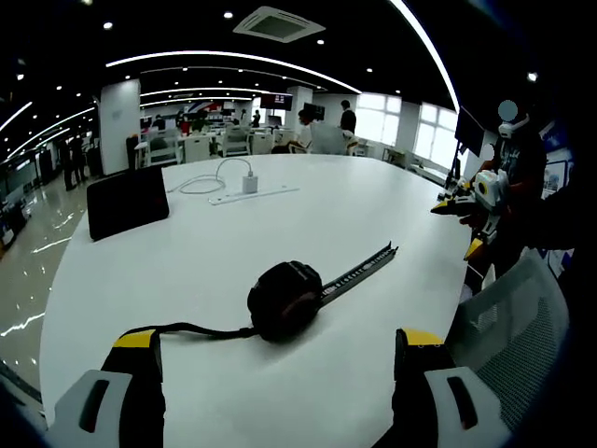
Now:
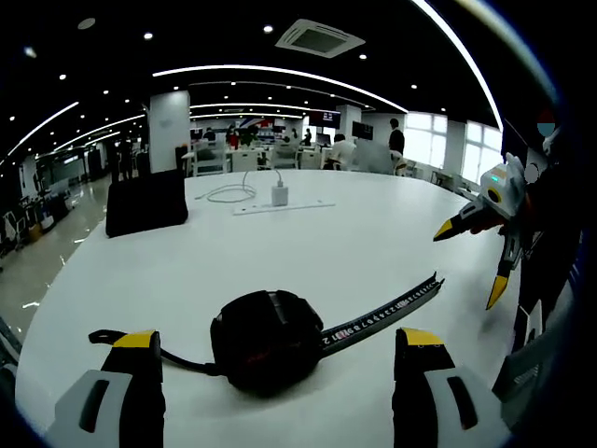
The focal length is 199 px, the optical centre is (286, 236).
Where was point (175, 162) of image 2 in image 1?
[127, 154]
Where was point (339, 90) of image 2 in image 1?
[292, 72]
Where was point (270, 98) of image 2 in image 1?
[220, 82]
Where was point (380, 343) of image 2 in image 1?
[356, 294]
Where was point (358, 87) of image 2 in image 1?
[312, 69]
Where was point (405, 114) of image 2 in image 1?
[358, 95]
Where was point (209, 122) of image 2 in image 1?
[158, 109]
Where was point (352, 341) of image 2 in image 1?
[337, 294]
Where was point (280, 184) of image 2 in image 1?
[250, 173]
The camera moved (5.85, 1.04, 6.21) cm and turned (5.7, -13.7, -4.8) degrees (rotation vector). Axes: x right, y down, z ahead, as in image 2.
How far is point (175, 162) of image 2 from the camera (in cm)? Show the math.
In image 1: (127, 154)
Lens distortion: too large to triangulate
Estimated depth ≈ 468.7 cm
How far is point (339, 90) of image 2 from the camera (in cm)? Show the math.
In image 1: (292, 72)
Lens distortion: too large to triangulate
Estimated depth ≈ 425.2 cm
